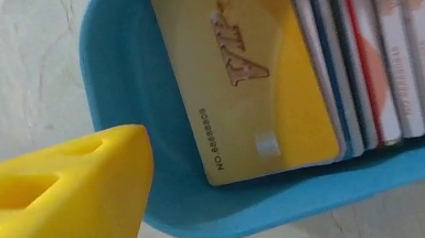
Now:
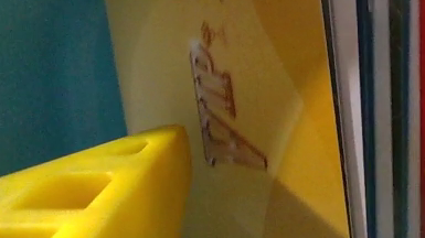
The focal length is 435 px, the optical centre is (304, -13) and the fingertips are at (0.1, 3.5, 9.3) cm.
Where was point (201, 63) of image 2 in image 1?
[219, 24]
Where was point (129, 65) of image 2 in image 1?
[173, 38]
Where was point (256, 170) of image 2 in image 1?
[263, 78]
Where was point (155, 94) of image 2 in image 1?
[193, 50]
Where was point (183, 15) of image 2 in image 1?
out of view
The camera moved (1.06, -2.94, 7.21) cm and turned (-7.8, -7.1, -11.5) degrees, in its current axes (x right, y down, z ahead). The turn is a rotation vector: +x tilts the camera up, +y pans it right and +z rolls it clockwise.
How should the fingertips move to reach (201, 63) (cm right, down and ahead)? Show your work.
In image 1: (219, 24)
Lens distortion: small
Corrected for the turn = (219, 24) rotated by (7.8, 7.1, 11.5) degrees = (274, -47)
Shift in y = -47 - 63 = -110 px
Pixels from centre = -47 - (-13) = -34 px
Depth = (focal length * move down - pixels from centre * move ahead) / shift = (435 * (-2.94) - (-34) * 7.21) / (-110) = (-1278.9 - (-245.14)) / (-110) = -1033.76 / (-110) = 9.4 cm
Right of the camera = (x - centre x) * depth / focal length = (201 - 304) * 9.4 / 435 = -2.2 cm
Down from the camera = (y - centre y) * depth / focal length = (63 - (-13)) * 9.4 / 435 = 1.6 cm
From the fingertips = (right, down, depth) - fingertips = (-2.2, 1.6, 9.4) - (0.1, 3.5, 9.3) = (-2.3, -1.9, 0.1) cm
Is that point where the fingertips would close? maybe
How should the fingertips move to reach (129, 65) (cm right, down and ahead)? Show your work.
In image 1: (173, 38)
Lens distortion: small
Corrected for the turn = (173, 38) rotated by (7.8, 7.1, 11.5) degrees = (229, -43)
Shift in y = -43 - 65 = -108 px
Pixels from centre = -43 - (-13) = -30 px
Depth = (focal length * move down - pixels from centre * move ahead) / shift = (435 * (-2.94) - (-30) * 7.21) / (-108) = (-1278.9 - (-216.3)) / (-108) = -1062.6 / (-108) = 9.8 cm
Right of the camera = (x - centre x) * depth / focal length = (129 - 304) * 9.8 / 435 = -3.9 cm
Down from the camera = (y - centre y) * depth / focal length = (65 - (-13)) * 9.8 / 435 = 1.8 cm
From the fingertips = (right, down, depth) - fingertips = (-3.9, 1.8, 9.8) - (0.1, 3.5, 9.3) = (-4.0, -1.7, 0.5) cm
Is that point where the fingertips would close? maybe
